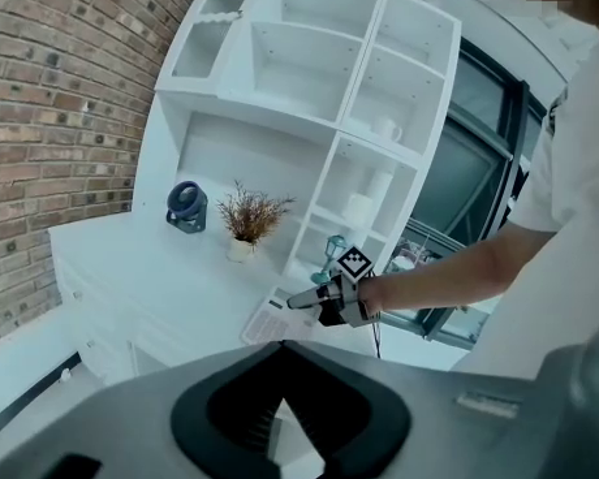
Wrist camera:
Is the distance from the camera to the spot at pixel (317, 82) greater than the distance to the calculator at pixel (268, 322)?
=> yes
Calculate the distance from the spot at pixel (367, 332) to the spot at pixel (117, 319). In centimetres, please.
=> 68.8
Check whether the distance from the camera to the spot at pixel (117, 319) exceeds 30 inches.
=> no
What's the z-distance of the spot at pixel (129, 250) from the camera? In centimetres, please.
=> 44.9
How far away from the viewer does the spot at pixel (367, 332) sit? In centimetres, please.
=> 54.2
